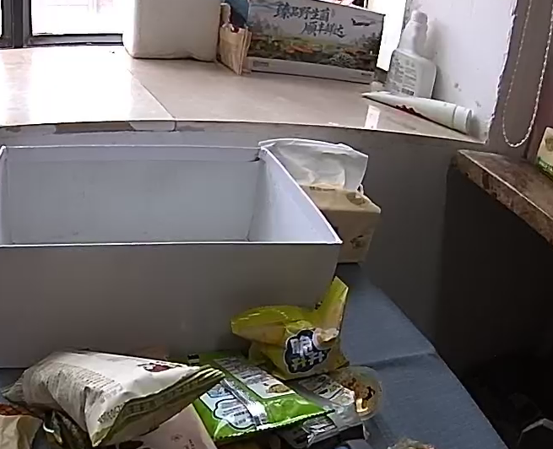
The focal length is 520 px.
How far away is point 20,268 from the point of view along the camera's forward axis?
33.7 centimetres

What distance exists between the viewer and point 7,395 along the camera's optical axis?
328 mm

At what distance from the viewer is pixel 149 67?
865 mm

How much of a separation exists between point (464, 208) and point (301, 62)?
1.318ft

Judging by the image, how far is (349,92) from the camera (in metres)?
0.950

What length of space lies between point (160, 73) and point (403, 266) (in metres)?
0.522

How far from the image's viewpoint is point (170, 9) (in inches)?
34.96

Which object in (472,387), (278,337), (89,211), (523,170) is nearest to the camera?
(278,337)

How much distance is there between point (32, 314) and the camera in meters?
0.359

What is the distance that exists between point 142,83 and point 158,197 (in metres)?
0.267

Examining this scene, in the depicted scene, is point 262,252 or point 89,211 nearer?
point 262,252

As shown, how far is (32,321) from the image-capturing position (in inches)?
14.25

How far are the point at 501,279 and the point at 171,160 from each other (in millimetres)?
818

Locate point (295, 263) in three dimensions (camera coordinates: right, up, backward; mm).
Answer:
(15, -32, -426)

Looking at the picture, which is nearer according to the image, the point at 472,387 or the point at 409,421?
the point at 409,421

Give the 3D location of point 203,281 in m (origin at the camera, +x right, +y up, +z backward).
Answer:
(-0.057, -0.045, -0.402)

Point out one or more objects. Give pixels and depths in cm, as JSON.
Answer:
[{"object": "empty white box", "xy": [151, 294], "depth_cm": 39.1}]

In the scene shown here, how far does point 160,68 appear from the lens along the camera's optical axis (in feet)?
2.821
